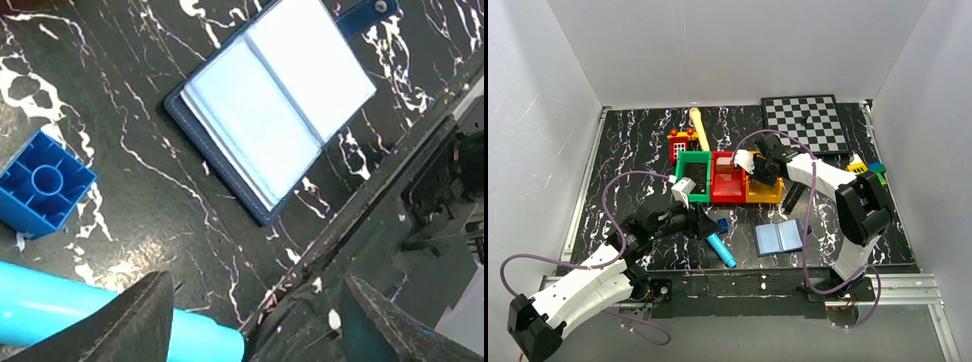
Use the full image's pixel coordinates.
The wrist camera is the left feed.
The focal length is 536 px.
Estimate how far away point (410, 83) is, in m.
0.49
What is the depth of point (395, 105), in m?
0.46
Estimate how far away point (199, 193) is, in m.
0.33
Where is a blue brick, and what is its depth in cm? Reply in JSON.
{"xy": [37, 181], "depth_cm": 23.1}
